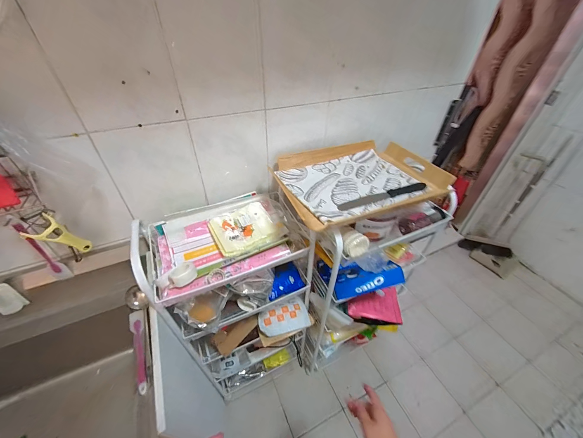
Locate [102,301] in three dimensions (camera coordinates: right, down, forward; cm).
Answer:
(-57.2, 24.9, 74.1)

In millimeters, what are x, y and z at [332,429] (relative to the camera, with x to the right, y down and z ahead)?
(179, 917, 1069)

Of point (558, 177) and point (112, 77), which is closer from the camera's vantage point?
point (112, 77)

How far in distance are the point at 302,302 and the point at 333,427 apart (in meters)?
0.651

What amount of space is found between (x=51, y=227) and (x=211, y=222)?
34.1cm

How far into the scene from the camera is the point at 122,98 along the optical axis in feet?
1.680

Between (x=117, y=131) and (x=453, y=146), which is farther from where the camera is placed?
(x=453, y=146)

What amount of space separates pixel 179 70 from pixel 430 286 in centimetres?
163.9

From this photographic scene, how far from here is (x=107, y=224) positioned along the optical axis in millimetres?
655

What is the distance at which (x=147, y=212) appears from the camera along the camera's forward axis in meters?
0.684

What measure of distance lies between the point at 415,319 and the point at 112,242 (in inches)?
61.92

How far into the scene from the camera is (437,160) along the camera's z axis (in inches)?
77.76

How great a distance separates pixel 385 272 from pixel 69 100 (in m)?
0.852

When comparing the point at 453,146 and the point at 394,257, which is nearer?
the point at 394,257

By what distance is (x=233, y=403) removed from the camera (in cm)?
112.1

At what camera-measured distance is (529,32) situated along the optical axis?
1.275m

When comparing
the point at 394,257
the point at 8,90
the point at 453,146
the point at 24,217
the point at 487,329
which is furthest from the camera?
the point at 453,146

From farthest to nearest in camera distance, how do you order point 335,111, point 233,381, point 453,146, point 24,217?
point 453,146, point 233,381, point 335,111, point 24,217

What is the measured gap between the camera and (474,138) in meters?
1.660

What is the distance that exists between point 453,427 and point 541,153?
153.0cm

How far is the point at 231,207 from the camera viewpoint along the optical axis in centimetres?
72.7

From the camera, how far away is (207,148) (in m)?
0.654

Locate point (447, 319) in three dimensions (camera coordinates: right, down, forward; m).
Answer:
(0.925, 0.593, 1.452)
